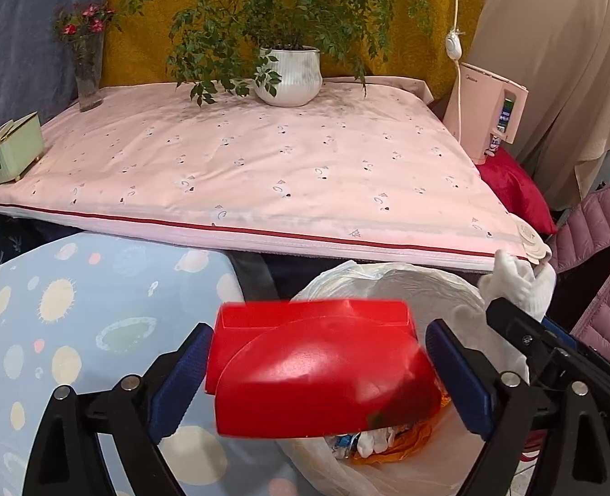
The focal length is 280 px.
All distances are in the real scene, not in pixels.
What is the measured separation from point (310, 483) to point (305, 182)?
1.075 ft

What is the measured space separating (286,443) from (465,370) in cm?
15.0

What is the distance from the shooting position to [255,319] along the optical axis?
113 mm

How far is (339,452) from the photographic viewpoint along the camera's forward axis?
307 mm

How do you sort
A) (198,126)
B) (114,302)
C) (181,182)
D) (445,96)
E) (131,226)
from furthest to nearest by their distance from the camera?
1. (445,96)
2. (198,126)
3. (181,182)
4. (131,226)
5. (114,302)

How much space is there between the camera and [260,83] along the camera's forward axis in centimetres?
52.1

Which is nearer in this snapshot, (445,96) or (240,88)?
(240,88)

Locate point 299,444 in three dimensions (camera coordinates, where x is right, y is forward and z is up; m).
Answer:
(-0.006, 0.161, -0.137)

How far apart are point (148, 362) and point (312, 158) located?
345mm

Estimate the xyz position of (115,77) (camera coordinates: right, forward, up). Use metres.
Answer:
(-0.755, 0.751, 0.659)

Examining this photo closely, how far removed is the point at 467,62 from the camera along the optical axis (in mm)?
561

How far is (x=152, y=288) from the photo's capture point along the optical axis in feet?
0.87

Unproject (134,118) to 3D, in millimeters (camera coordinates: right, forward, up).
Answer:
(-418, 533, 308)

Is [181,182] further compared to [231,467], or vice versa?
[181,182]

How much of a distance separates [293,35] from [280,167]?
41.5 centimetres

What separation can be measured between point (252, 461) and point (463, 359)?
0.569 feet

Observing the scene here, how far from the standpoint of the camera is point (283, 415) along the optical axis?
8.8cm

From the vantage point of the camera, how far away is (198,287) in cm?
27.2

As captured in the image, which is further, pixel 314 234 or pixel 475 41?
pixel 475 41

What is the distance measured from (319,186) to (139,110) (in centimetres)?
58.4

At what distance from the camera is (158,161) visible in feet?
1.25

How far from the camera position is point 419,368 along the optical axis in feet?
0.31

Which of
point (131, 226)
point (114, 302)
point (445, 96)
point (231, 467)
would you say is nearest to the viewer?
point (231, 467)
